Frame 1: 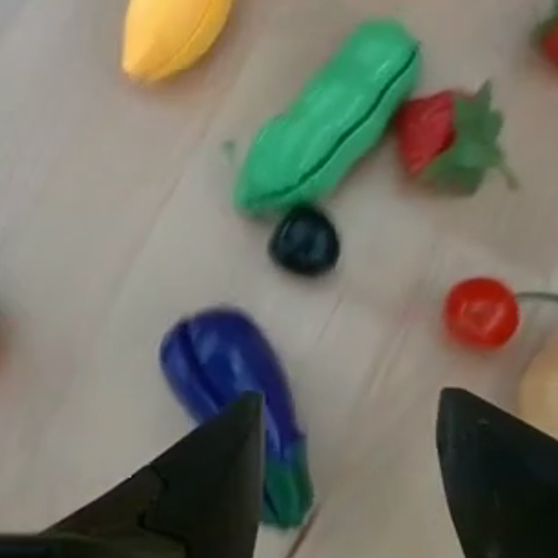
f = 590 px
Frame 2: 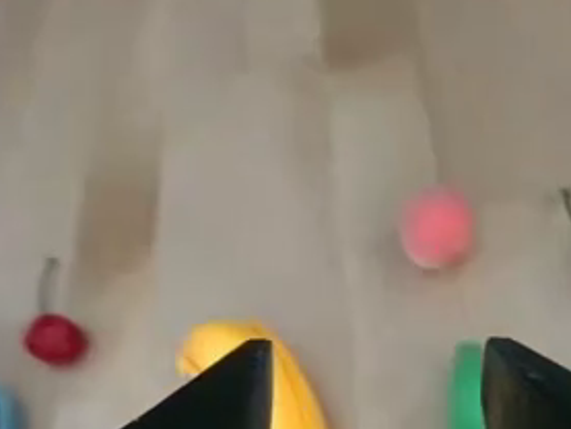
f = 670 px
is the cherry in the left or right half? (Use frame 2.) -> left
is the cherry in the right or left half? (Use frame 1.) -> right
